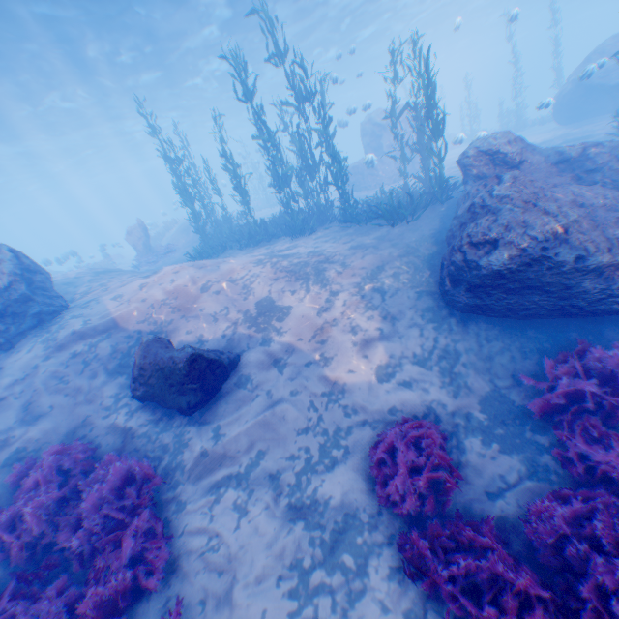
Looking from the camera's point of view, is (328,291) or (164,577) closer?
(164,577)

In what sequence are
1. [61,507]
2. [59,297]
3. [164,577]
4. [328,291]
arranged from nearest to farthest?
[164,577] → [61,507] → [328,291] → [59,297]

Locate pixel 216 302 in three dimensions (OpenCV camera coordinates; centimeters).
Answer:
(-262, -20, 868)

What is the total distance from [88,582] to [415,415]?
219 inches

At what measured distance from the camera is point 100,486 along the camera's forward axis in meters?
5.00

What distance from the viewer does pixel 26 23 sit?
15.0 m

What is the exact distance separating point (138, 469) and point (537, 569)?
5.95m

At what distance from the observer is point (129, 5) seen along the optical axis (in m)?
16.1

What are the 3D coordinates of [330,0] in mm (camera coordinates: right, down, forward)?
(1512, -22465, 22500)

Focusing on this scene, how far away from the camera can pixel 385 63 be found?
4547 cm

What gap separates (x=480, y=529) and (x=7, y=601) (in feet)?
20.7

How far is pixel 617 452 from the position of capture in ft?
13.1

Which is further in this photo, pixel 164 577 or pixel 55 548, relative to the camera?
pixel 55 548

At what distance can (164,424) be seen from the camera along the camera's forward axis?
6.50 m

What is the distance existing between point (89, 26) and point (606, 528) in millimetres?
26812

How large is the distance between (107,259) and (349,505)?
96.7 feet

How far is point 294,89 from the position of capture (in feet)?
38.8

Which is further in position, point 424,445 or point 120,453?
point 120,453

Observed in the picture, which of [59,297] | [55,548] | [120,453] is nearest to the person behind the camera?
[55,548]

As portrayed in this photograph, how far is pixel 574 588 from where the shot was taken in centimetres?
329

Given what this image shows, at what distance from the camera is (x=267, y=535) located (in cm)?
448

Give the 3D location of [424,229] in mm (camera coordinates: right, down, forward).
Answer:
(3515, -2447, 9492)

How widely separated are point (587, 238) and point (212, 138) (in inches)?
2516
